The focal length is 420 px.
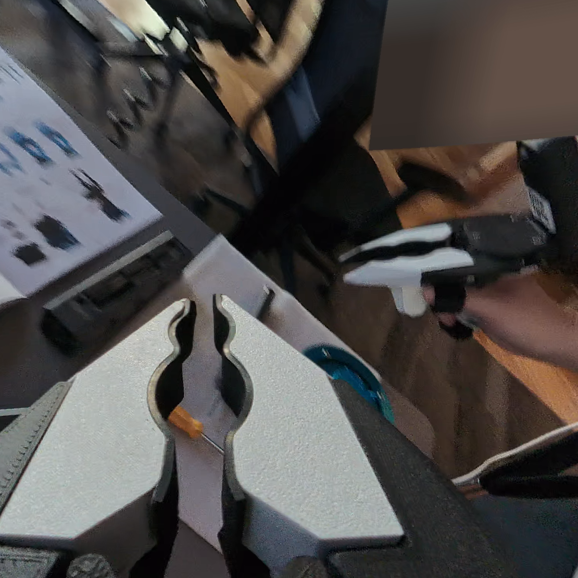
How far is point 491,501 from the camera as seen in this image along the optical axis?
20.42 inches

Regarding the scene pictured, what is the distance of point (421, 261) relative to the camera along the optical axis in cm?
39.7

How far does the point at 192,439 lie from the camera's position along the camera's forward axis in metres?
0.356

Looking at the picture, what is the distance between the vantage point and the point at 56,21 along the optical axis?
1841 mm

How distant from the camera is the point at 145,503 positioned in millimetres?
62

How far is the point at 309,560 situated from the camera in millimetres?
58

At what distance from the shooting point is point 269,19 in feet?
5.939

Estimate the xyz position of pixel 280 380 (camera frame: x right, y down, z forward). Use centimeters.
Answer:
(-0.3, 2.2, 9.5)

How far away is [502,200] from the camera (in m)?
4.347

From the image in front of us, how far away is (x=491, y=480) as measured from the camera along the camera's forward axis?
0.284 metres
